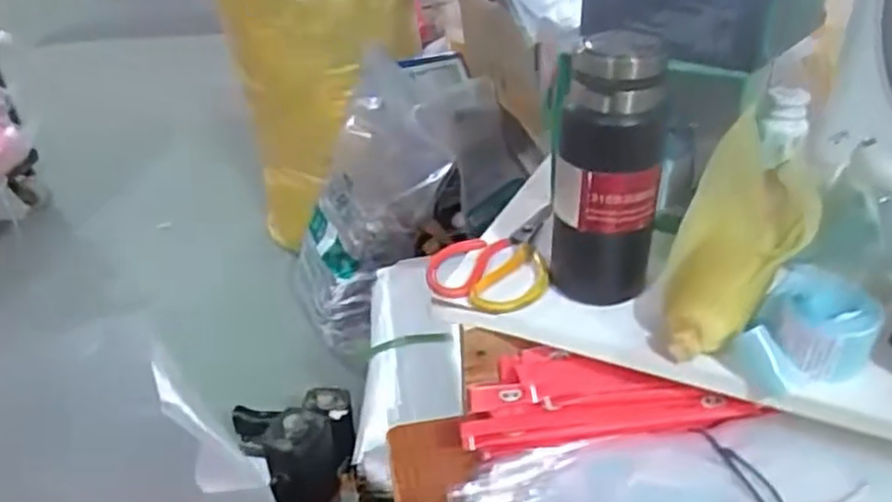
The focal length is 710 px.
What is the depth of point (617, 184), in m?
0.537
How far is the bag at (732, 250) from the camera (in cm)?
55.1
